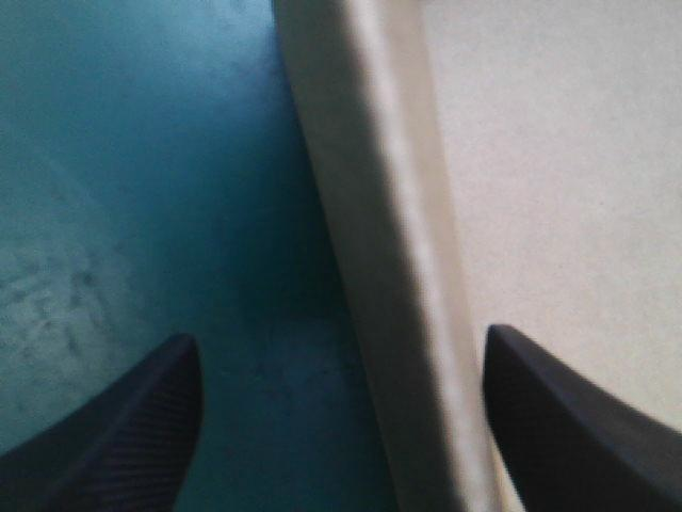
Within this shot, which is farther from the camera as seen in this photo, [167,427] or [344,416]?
[344,416]

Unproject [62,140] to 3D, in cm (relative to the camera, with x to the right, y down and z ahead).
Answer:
(-6.9, -2.3, 13.4)

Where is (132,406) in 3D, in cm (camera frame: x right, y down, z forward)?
(-3.3, 2.9, 8.6)

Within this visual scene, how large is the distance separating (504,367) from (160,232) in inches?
3.68

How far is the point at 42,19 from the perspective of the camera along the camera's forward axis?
0.412 ft

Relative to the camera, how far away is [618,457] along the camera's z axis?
69mm

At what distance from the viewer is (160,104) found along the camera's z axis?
0.445 feet

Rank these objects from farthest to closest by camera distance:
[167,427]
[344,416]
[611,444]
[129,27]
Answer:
[344,416]
[129,27]
[167,427]
[611,444]

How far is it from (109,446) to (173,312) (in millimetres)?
74

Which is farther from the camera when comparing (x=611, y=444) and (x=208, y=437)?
(x=208, y=437)

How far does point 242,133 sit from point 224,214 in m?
0.023

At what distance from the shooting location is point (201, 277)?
0.486ft

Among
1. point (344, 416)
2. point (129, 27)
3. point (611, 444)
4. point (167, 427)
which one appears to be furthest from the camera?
point (344, 416)

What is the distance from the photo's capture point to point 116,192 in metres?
0.139

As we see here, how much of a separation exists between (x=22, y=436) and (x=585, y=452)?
0.146 m

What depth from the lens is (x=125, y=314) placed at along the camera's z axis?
0.478 feet

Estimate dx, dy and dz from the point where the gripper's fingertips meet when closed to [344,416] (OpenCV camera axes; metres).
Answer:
(0.001, 0.027, 0.045)

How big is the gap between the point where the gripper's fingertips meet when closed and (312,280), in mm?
38

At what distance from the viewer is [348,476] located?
0.552 feet

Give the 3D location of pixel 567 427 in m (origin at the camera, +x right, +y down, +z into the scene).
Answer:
(0.035, 0.030, 0.082)

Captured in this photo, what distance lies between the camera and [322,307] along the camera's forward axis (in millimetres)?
156

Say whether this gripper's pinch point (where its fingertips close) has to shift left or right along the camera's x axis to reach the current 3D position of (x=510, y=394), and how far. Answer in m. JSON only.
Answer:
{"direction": "right", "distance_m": 0.032}

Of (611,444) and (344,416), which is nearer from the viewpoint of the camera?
(611,444)

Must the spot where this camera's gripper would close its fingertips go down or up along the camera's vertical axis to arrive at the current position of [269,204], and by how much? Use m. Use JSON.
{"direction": "up", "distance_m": 0.039}

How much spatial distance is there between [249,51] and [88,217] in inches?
2.36

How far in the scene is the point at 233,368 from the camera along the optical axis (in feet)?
0.511
